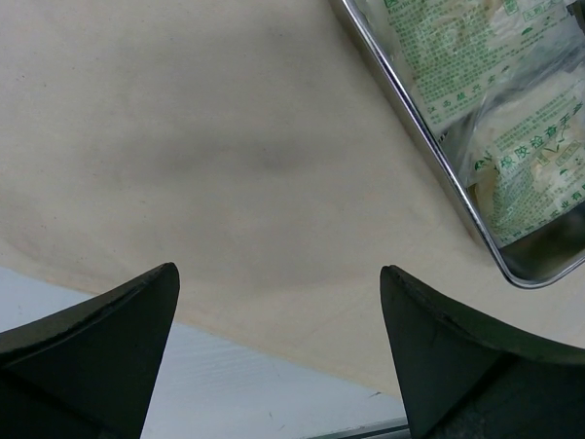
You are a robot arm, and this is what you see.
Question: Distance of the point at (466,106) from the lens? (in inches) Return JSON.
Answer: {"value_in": 8.8}

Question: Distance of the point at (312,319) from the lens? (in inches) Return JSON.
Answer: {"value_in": 10.8}

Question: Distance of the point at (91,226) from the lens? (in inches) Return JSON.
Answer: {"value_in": 8.9}

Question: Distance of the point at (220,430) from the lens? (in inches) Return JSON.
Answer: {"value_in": 11.8}

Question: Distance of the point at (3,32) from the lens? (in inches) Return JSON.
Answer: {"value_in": 7.4}

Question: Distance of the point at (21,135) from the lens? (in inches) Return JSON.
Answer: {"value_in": 8.0}

